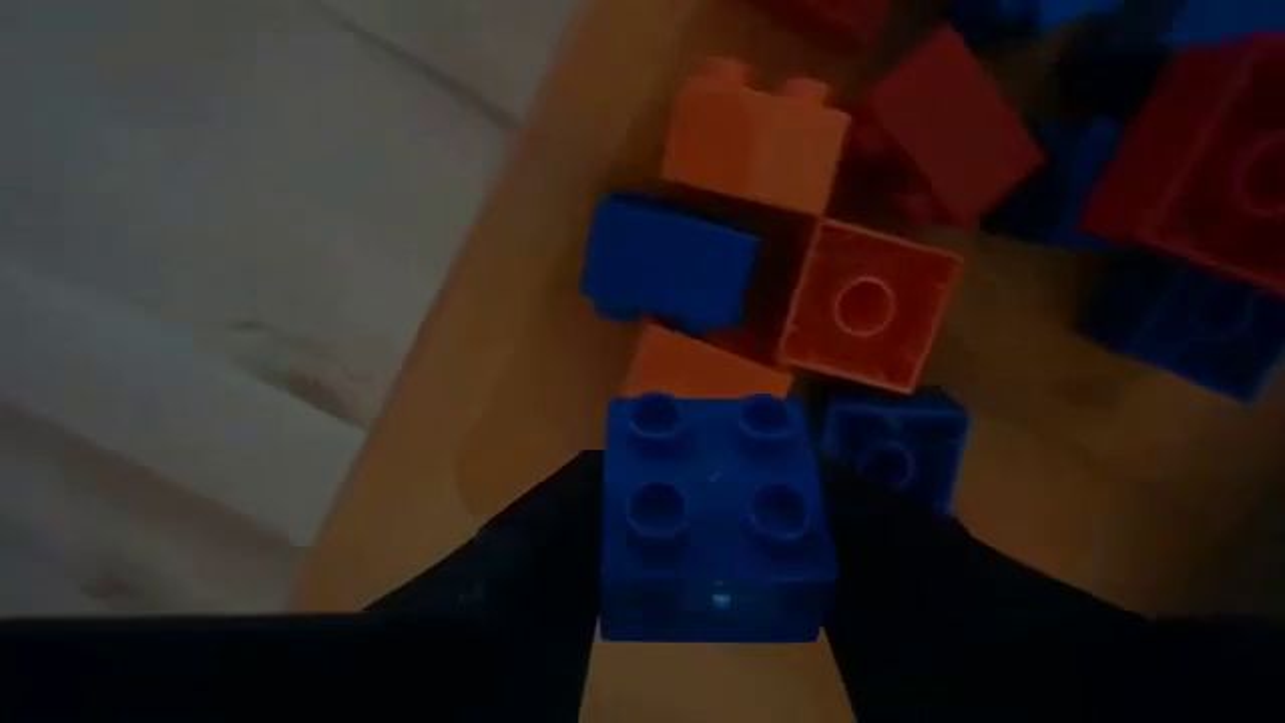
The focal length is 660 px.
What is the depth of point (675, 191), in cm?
15.1
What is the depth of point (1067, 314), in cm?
16.0
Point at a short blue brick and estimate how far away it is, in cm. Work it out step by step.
Pixel: (890, 434)
Edge pixels: (829, 401), (959, 460)
Apparent span = sqrt((959 - 829)**2 + (460 - 401)**2) = 143 px
Real span ~ 3.3 cm
Distance from the camera = focal length * real span / apparent span = 660 * 3.3 / 143 = 15.2 cm
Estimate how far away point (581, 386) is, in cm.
17.0
